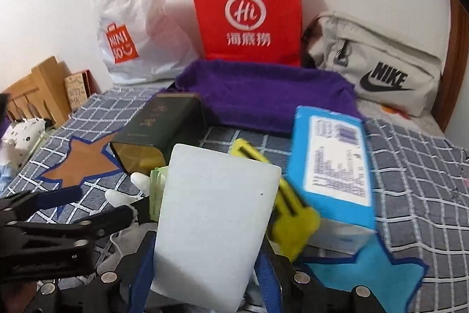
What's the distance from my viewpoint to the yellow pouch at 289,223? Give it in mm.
135 mm
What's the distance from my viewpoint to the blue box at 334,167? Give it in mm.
172 mm
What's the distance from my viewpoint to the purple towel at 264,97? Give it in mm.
363 mm
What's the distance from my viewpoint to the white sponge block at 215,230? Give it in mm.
98 mm
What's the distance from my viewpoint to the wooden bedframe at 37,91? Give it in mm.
754 mm
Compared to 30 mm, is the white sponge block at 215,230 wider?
yes
